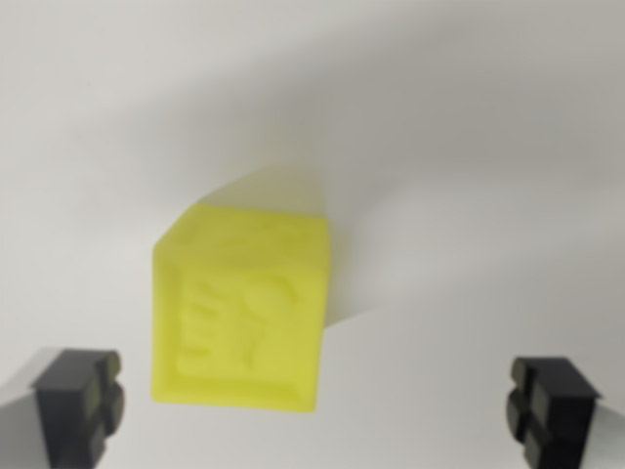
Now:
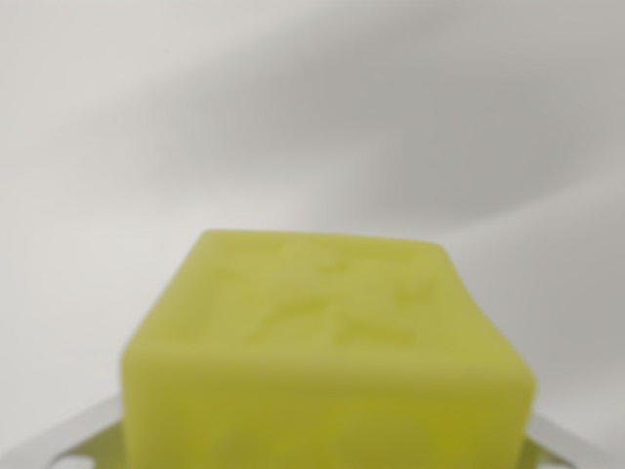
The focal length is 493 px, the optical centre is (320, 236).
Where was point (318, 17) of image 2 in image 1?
[252, 56]
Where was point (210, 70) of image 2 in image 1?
[136, 106]
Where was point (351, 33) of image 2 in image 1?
[286, 75]
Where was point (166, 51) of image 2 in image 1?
[89, 84]
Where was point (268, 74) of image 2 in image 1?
[198, 113]
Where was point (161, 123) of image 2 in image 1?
[83, 159]
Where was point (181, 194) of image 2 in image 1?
[104, 234]
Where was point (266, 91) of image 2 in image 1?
[196, 130]
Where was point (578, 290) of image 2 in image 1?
[522, 349]
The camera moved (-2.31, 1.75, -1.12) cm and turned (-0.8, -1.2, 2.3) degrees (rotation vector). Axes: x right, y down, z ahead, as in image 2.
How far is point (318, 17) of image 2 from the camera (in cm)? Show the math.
In image 1: (252, 56)
Lens distortion: small
With the camera's turn undone = (252, 56) rotated by (0.8, 1.2, -2.3) degrees = (255, 51)
Shift in x = 255 - 318 = -63 px
Pixels from centre = 255 - 320 = -65 px
Depth = (focal length * move right - pixels from centre * move ahead) / shift = (493 * (-2.31) - (-65) * (-1.12)) / (-63) = (-1138.83 - 72.8) / (-63) = -1211.63 / (-63) = 19.2 cm
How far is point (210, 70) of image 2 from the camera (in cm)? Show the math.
In image 1: (136, 106)
Lens distortion: small
With the camera's turn undone = (136, 106) rotated by (0.8, 1.2, -2.3) degrees = (142, 107)
Shift in x = 142 - 210 = -68 px
Pixels from centre = 142 - 320 = -178 px
Depth = (focal length * move right - pixels from centre * move ahead) / shift = (493 * (-2.31) - (-178) * (-1.12)) / (-68) = (-1138.83 - 199.36) / (-68) = -1338.19 / (-68) = 19.7 cm
